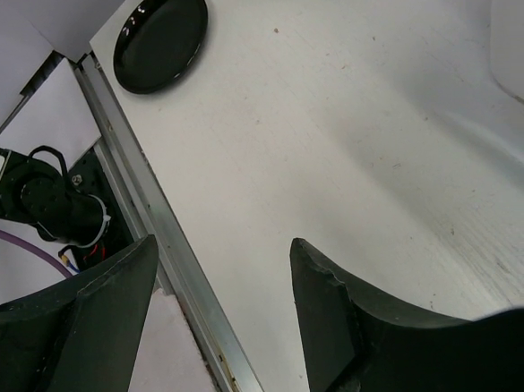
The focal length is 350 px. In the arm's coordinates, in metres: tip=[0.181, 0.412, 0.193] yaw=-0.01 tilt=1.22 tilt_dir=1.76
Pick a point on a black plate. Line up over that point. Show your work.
Black plate: at (160, 38)
Spot straight below the gripper: (328, 279)
Gap right in the image ≈ -0.190 m
Gap up in the image ≈ 0.311 m
Image right, in the arm's axes = (cos(yaw), sin(yaw)) = (cos(-0.01), sin(-0.01)) = (1.000, -0.010)
Image up, in the arm's axes = (-sin(yaw), cos(yaw)) = (0.010, 1.000)
Move = gap right × image right + gap up × image up = -0.190 × (1.000, -0.010) + 0.311 × (0.010, 1.000) = (-0.187, 0.313) m
New position = tip + move = (0.181, 0.412) + (-0.187, 0.313) = (-0.006, 0.725) m
Length of the move = √((-0.187)² + 0.313²) = 0.365 m
Already lined up (within 0.02 m)? 0.365 ≥ 0.02, so no
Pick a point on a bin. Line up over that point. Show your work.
Bin: at (511, 32)
Spot straight below the gripper: (328, 279)
Gap right in the image ≈ 0.135 m
Gap up in the image ≈ 0.126 m
Image right, in the arm's axes = (cos(yaw), sin(yaw)) = (cos(-0.01), sin(-0.01)) = (1.000, -0.010)
Image up, in the arm's axes = (-sin(yaw), cos(yaw)) = (0.010, 1.000)
Move = gap right × image right + gap up × image up = 0.135 × (1.000, -0.010) + 0.126 × (0.010, 1.000) = (0.136, 0.125) m
New position = tip + move = (0.181, 0.412) + (0.136, 0.125) = (0.317, 0.537) m
Length of the move = √(0.136² + 0.125²) = 0.185 m
Already lined up (within 0.02 m)? 0.185 ≥ 0.02, so no
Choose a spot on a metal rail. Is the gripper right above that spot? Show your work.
Metal rail: at (176, 257)
Spot straight below the gripper: (328, 279)
Gap right in the image ≈ -0.165 m
Gap up in the image ≈ 0.029 m
Image right, in the arm's axes = (cos(yaw), sin(yaw)) = (cos(-0.01), sin(-0.01)) = (1.000, -0.010)
Image up, in the arm's axes = (-sin(yaw), cos(yaw)) = (0.010, 1.000)
Move = gap right × image right + gap up × image up = -0.165 × (1.000, -0.010) + 0.029 × (0.010, 1.000) = (-0.165, 0.031) m
New position = tip + move = (0.181, 0.412) + (-0.165, 0.031) = (0.016, 0.443) m
Length of the move = √((-0.165)² + 0.031²) = 0.168 m
Lined up (within 0.02 m)? 0.168 ≥ 0.02, so no
